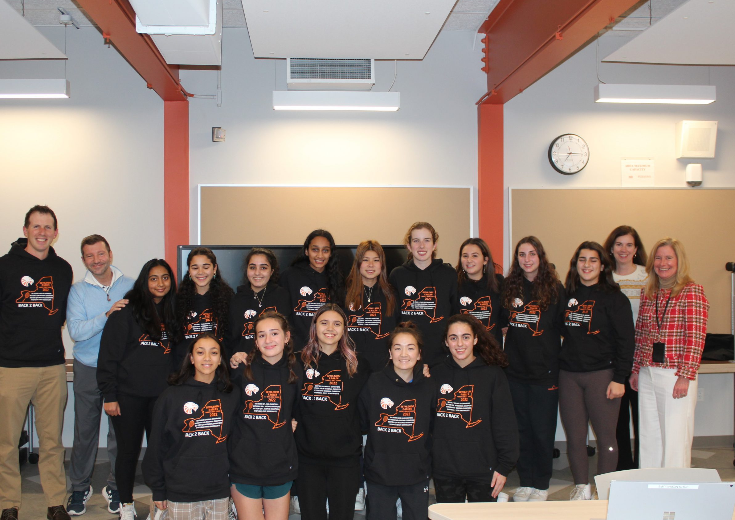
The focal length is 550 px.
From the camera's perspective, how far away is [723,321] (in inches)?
180

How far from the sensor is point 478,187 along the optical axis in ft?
15.0

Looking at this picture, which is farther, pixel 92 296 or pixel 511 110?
pixel 511 110

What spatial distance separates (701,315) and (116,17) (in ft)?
12.1

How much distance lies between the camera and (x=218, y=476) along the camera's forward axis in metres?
2.57

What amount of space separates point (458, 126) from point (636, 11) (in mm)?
1569

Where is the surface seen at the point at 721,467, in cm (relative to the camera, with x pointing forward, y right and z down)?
(413, 270, 158)

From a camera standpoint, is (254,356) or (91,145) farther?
(91,145)

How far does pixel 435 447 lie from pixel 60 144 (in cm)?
370

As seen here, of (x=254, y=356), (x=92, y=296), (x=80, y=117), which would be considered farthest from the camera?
(x=80, y=117)

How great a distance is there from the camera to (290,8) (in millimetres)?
3151

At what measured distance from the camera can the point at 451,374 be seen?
2.95 metres

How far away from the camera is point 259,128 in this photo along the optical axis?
4.48 meters

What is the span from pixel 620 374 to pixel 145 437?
355 centimetres

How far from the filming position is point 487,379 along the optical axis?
9.59ft

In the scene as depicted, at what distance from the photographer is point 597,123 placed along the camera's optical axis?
4.67m

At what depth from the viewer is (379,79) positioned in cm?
457

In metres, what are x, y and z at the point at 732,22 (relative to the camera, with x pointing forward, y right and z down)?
(3.26, 2.18, -1.42)

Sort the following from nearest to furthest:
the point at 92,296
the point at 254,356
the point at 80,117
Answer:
the point at 254,356, the point at 92,296, the point at 80,117

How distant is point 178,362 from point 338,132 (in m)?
2.31

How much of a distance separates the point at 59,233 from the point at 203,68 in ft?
5.75

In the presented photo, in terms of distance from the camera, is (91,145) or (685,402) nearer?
(685,402)

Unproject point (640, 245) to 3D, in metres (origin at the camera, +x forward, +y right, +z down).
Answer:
(3.65, 1.83, -0.10)
